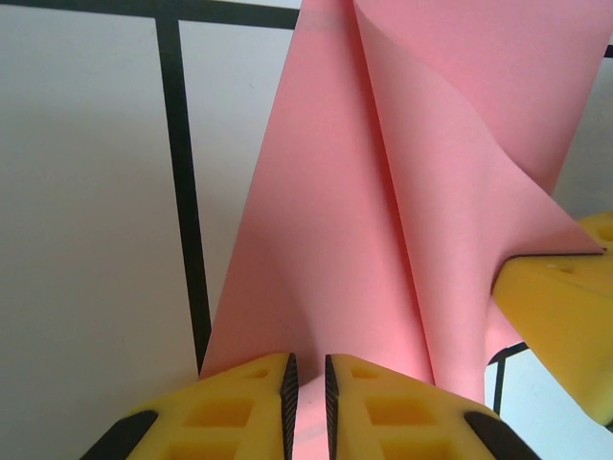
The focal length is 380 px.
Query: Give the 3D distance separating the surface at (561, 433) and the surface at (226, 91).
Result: 19.3 cm
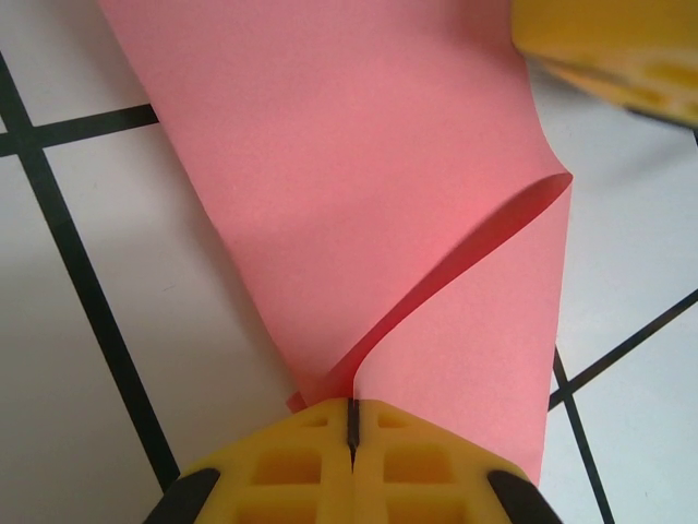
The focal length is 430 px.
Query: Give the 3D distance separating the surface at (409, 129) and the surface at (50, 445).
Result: 9.8 cm
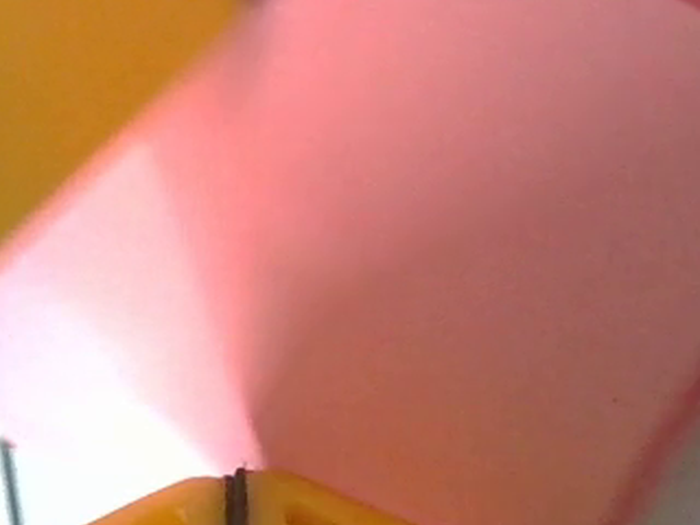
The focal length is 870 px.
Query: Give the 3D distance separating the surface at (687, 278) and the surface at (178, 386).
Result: 5.9 cm
